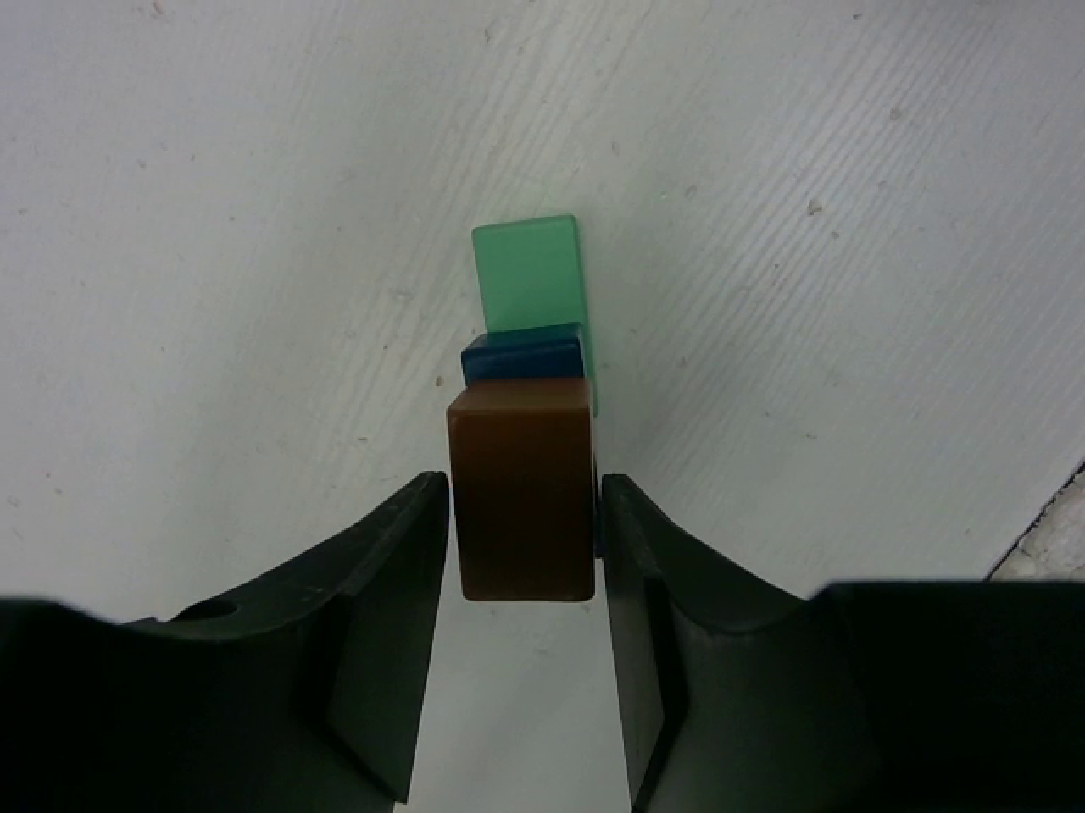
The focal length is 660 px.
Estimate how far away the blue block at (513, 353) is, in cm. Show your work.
True size ~ 3.0 cm
Edge pixels: (461, 357), (581, 350)
Size in the image = sqrt((581 - 461)**2 + (357 - 350)**2) = 120 px
Distance from the camera = focal length * true size / size in the image = 660 * 3.0 / 120 = 16.5 cm
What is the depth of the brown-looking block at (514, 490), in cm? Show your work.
True size ~ 3.0 cm
Edge pixels: (453, 490), (592, 490)
Size in the image = 592 - 453 = 139 px
Distance from the camera = focal length * true size / size in the image = 660 * 3.0 / 139 = 14.2 cm
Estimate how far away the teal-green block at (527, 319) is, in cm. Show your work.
True size ~ 2.9 cm
Edge pixels: (487, 325), (586, 312)
Size in the image = sqrt((586 - 487)**2 + (325 - 312)**2) = 100 px
Distance from the camera = focal length * true size / size in the image = 660 * 2.9 / 100 = 19.1 cm
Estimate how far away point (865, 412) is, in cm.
20.5
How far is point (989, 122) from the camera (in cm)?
18.2
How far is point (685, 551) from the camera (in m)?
0.10
